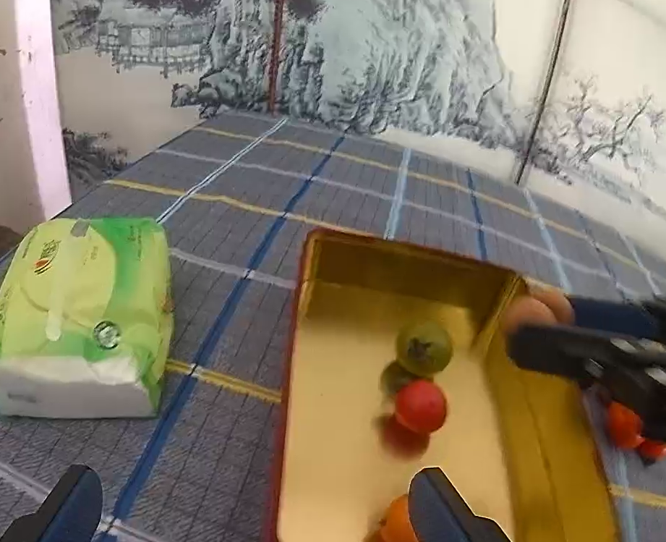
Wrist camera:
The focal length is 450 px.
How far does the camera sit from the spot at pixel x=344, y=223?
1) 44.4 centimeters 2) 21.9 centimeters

1)

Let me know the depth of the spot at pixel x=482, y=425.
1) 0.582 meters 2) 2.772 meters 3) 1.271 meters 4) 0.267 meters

4)

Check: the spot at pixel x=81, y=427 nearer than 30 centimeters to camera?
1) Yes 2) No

1)

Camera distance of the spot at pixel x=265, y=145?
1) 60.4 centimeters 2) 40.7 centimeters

1)

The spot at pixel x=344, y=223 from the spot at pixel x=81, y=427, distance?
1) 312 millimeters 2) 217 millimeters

1)

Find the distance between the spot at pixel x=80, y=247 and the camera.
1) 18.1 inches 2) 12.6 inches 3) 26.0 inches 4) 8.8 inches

4)

